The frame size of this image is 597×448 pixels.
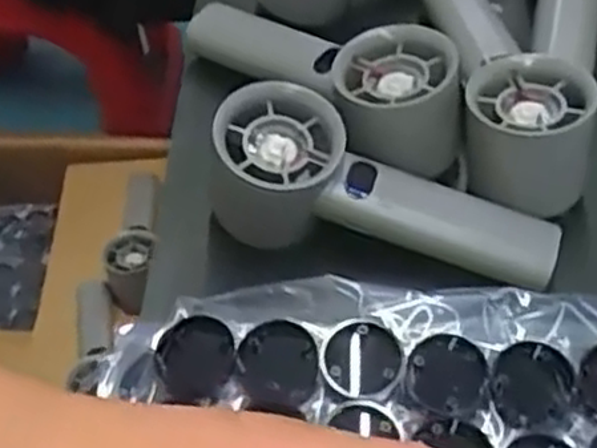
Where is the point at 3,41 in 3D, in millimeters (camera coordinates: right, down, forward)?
(-537, -333, 1630)

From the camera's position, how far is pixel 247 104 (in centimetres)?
40.1

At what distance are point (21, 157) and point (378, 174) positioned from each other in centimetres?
72.7

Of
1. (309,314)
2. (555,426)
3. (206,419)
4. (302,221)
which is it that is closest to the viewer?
(206,419)

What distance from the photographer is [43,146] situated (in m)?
1.015

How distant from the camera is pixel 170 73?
3.693 feet

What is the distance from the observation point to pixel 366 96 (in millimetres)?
405

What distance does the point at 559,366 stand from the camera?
327 mm

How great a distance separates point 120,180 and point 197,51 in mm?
512

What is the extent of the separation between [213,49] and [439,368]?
0.232 meters

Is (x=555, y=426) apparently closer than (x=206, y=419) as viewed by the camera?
No

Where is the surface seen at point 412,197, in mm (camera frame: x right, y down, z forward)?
(51, -12, 395)

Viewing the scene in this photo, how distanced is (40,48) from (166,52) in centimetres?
56.2

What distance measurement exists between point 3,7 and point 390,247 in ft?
2.615

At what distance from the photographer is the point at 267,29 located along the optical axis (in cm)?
46.8

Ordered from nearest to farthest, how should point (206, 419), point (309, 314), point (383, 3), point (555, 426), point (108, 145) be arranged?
point (206, 419), point (555, 426), point (309, 314), point (383, 3), point (108, 145)

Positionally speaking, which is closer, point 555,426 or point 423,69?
point 555,426

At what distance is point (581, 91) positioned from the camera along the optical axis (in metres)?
0.392

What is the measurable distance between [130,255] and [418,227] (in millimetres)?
520

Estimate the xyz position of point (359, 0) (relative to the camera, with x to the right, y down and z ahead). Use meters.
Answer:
(0.036, -0.132, 0.521)

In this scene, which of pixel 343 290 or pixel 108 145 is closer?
pixel 343 290

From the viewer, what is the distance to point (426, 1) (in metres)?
0.497

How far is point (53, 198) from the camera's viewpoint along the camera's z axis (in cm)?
102.9
